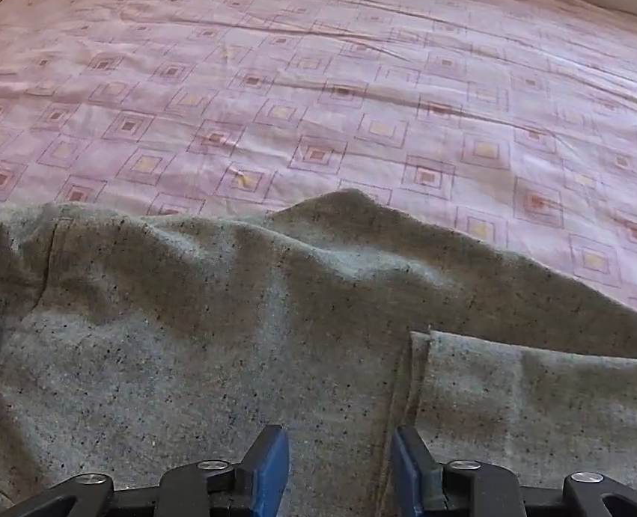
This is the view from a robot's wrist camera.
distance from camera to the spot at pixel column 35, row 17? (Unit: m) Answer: The spot at pixel column 35, row 17 sits about 0.637m away.
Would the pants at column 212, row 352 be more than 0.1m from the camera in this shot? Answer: Yes.
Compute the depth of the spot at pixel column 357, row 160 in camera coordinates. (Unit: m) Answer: Estimated at 0.412m.
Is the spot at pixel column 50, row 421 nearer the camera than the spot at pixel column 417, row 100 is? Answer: Yes.
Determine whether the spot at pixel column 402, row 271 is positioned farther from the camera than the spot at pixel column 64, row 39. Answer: No.
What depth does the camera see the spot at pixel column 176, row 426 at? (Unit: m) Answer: It's about 0.265m away.
